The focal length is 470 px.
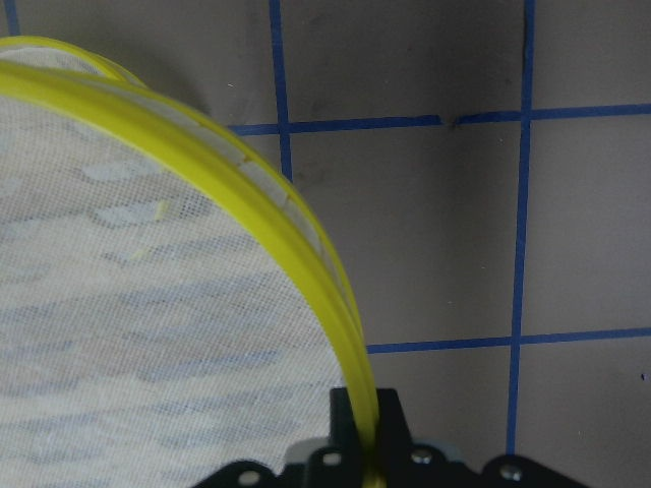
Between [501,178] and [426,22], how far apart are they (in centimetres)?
16.6

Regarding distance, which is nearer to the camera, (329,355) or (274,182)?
(274,182)

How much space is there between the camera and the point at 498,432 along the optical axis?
21.24 inches

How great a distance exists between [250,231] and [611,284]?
50.6 centimetres

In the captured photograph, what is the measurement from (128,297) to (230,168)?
0.067 metres

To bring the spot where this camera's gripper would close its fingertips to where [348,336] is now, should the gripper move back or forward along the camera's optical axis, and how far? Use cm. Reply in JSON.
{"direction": "back", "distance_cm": 3.8}

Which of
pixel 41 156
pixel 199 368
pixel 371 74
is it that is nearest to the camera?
pixel 41 156

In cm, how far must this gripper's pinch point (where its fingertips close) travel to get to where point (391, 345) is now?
35.8

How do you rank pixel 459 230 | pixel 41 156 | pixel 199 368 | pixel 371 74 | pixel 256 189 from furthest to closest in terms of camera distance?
pixel 459 230 > pixel 371 74 > pixel 199 368 > pixel 41 156 > pixel 256 189

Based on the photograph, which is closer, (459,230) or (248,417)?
(248,417)

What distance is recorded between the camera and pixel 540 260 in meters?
0.492

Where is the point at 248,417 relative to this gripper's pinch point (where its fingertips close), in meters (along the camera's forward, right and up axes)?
(0.005, -0.040, -0.002)

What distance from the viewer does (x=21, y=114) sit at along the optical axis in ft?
0.423

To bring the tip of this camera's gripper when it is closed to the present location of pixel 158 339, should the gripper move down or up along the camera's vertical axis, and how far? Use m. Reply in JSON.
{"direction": "up", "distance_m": 0.028}

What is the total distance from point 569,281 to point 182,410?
1.483 ft

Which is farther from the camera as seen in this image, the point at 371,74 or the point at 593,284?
the point at 593,284

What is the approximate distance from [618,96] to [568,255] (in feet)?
0.537

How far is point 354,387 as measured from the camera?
125mm

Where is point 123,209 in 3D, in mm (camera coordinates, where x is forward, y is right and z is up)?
(141, -62, 9)

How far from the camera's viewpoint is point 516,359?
51.7 cm

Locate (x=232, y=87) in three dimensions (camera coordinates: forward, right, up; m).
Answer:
(0.445, -0.094, 0.145)

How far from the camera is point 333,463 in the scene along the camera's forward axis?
4.35 inches

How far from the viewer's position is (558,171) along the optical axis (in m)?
0.470

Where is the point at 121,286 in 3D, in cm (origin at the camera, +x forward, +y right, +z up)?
(15.0, -6.7, -1.4)

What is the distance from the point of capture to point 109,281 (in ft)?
0.489

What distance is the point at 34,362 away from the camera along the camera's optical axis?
0.515 ft

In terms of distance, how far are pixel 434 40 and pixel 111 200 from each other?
0.383 meters
